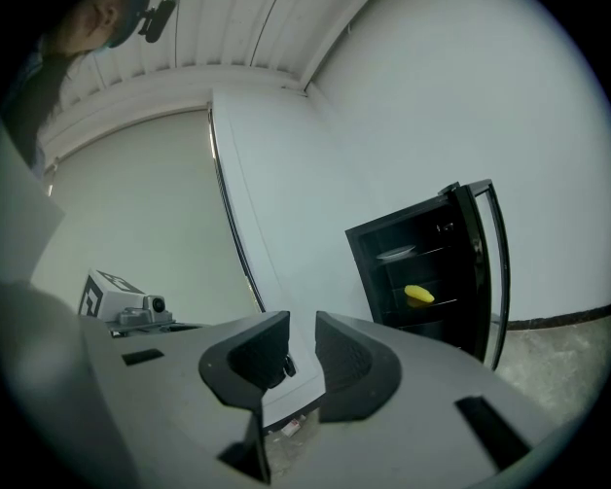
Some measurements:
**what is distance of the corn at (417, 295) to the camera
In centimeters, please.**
50.8 cm

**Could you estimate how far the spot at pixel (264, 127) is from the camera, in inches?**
35.5 in

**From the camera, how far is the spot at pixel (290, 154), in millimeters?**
958 mm

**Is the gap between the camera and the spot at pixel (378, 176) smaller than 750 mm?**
No

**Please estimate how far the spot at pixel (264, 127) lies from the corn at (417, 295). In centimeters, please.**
139.3 cm

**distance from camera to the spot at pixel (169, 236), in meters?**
0.705 m

